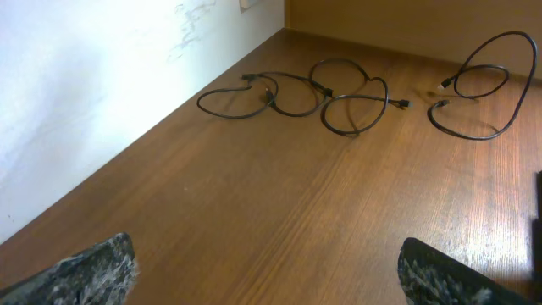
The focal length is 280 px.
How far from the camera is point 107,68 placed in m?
0.504

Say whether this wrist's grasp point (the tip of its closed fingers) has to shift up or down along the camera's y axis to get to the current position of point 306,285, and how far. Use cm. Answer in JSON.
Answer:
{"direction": "down", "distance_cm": 15.4}

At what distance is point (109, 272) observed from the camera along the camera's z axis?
0.079 meters

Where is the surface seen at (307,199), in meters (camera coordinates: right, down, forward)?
(0.064, 0.081, 0.484)

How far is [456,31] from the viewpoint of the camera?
732mm

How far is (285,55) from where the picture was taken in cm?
85.0

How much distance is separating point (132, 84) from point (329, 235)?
0.481 m

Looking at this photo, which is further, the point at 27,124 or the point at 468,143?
the point at 468,143

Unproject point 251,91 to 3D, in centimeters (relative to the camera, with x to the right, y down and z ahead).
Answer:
(-5.1, -16.1, 72.3)

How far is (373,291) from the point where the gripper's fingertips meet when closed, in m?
0.352

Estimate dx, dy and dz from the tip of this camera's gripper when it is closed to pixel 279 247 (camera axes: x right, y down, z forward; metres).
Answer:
(0.014, 0.113, 0.331)

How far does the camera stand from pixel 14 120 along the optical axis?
0.412 metres

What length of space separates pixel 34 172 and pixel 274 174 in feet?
1.352

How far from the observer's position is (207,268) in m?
0.409

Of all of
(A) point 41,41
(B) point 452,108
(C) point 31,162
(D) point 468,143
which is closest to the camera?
(A) point 41,41

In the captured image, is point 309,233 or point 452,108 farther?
point 452,108

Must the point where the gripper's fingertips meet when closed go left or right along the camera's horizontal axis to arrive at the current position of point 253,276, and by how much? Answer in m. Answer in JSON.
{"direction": "left", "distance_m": 0.025}

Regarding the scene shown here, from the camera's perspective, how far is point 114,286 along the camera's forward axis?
8.3 cm

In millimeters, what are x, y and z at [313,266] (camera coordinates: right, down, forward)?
(62, 167, 404)

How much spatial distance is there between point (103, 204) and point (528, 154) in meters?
0.814

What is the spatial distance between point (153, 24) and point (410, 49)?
2.326ft

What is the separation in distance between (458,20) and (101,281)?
923 millimetres

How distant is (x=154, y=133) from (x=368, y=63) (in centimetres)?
61.2

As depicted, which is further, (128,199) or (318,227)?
(128,199)

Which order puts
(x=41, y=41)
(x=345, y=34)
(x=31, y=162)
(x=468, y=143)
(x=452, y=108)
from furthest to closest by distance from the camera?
(x=345, y=34) → (x=452, y=108) → (x=468, y=143) → (x=31, y=162) → (x=41, y=41)

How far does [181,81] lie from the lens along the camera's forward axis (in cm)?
67.3

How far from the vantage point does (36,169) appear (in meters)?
0.461
